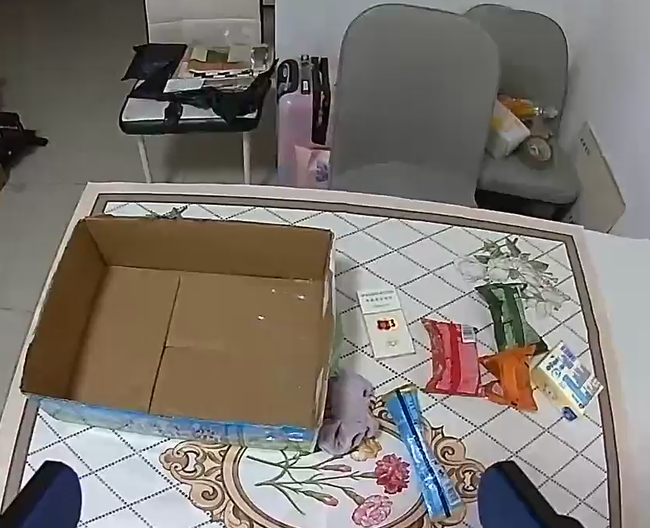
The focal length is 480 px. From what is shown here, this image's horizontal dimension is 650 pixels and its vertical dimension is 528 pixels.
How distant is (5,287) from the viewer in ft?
4.58

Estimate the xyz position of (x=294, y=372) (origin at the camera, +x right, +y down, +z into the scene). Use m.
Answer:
(-0.037, 0.132, 0.579)

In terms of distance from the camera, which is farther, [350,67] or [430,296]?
[350,67]

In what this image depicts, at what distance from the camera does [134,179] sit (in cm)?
171.1

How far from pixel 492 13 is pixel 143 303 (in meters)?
1.26

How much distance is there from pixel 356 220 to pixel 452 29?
567 mm

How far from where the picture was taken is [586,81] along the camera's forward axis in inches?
49.93

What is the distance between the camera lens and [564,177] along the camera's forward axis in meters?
1.29

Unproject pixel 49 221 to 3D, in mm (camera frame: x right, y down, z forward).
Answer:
(-1009, -182, 1572)

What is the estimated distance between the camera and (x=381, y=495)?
19.86 inches

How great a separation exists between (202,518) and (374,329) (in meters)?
0.32

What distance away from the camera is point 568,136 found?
1385mm

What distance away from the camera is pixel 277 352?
0.59m

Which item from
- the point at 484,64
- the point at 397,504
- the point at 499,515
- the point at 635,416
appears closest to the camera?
the point at 499,515

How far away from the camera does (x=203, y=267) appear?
0.64m

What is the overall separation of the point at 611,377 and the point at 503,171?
2.556 feet

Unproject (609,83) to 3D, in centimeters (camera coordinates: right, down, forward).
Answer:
(81.6, -53.4, 113.5)

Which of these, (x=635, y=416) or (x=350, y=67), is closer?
(x=635, y=416)

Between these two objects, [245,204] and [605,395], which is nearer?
[605,395]

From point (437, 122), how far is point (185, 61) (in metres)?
0.83

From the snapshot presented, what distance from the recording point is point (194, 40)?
4.821 feet

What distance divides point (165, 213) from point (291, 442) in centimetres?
42.3

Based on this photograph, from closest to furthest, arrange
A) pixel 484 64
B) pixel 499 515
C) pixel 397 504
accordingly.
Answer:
pixel 499 515 < pixel 397 504 < pixel 484 64
